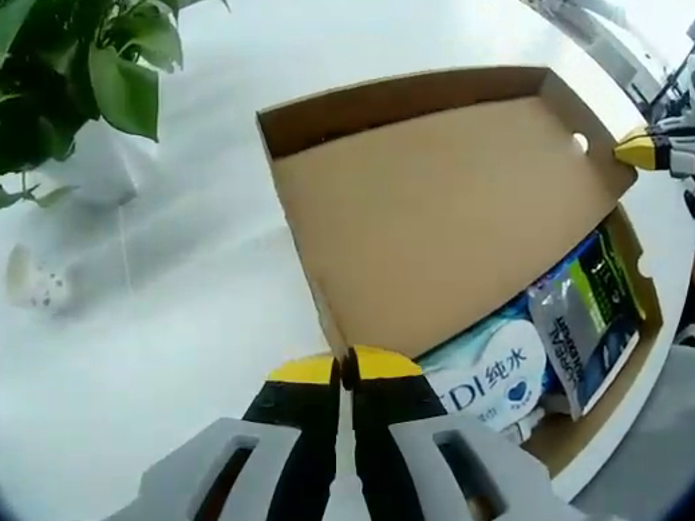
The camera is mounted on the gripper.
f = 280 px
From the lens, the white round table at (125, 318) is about 8.6 inches away.
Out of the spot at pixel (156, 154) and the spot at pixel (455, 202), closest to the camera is the spot at pixel (455, 202).
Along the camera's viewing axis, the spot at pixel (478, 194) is 6.9 inches out.
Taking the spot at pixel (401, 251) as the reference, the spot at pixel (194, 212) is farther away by 3.7 inches.
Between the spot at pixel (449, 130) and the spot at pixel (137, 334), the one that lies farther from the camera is the spot at pixel (137, 334).
